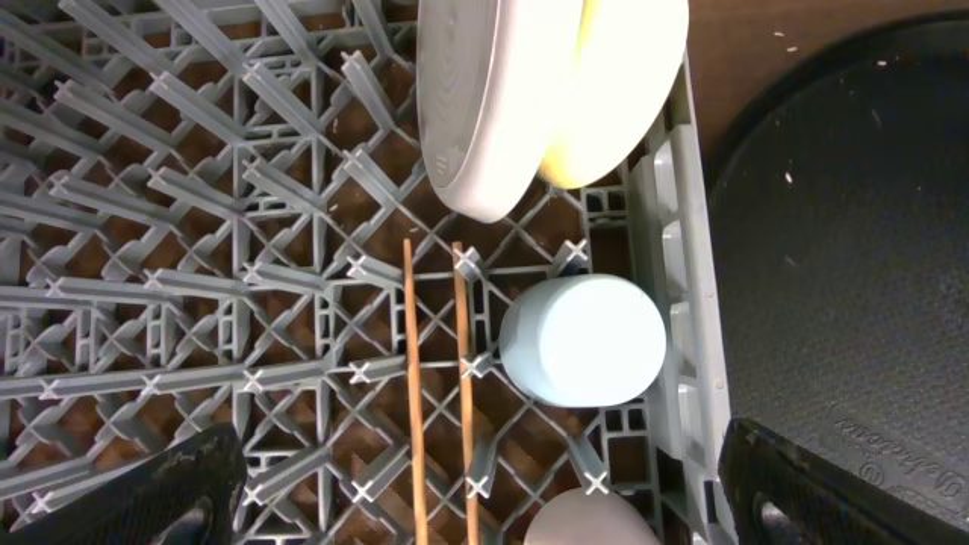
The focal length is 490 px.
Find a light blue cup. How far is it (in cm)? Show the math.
Pixel: (583, 332)
Opposite edges: (582, 276), (582, 406)
Apparent size = 406 - 276 = 130 px
Physical size ≈ 5.7 cm
Depth = focal length * physical size / apparent size = 490 * 5.7 / 130 = 21.5 cm
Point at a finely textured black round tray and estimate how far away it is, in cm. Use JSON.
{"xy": [839, 196], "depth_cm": 31.3}
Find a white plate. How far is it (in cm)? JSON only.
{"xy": [495, 44], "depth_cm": 16.8}
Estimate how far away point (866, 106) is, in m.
0.318
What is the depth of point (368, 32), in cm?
33.6
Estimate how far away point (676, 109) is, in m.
0.239
